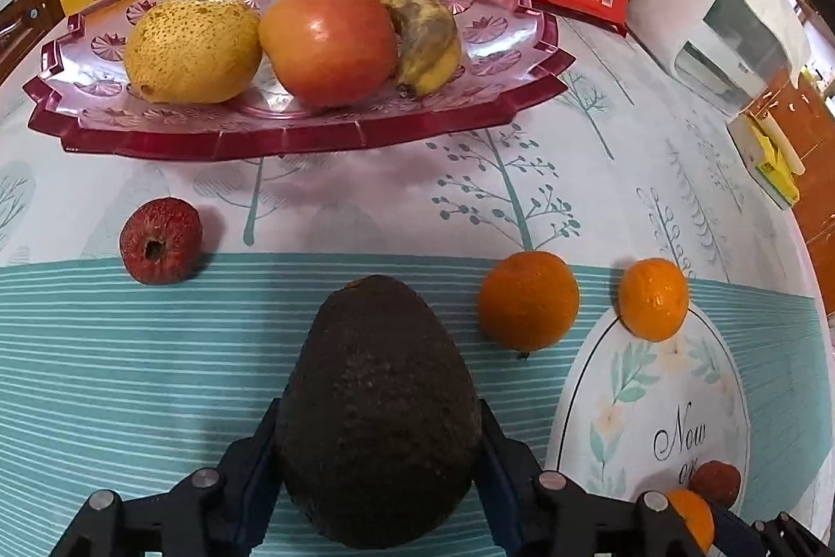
[request] Reading the picture upward from its lower edge, which comes last, the avocado or the red fruit at (159, 241)?
[reply] The red fruit.
[request] Moving the center of a region of interest from the red fruit at (159, 241) over to the avocado, is the horizontal move to the left or right?
[reply] Right.
[request] With fake shallow focus locked on the nearest part of the scene, which of the red fruit at (159, 241) or the avocado would look softer?
[reply] The red fruit.
[request] If this image were projected onto a see-through screen, is the red fruit at (159, 241) on the right or left for viewers behind the screen?
[reply] Right.
[request] If the camera may only move in a straight line, which of the avocado or the red fruit at (159, 241) is the longer trip to bump?
[reply] The red fruit.
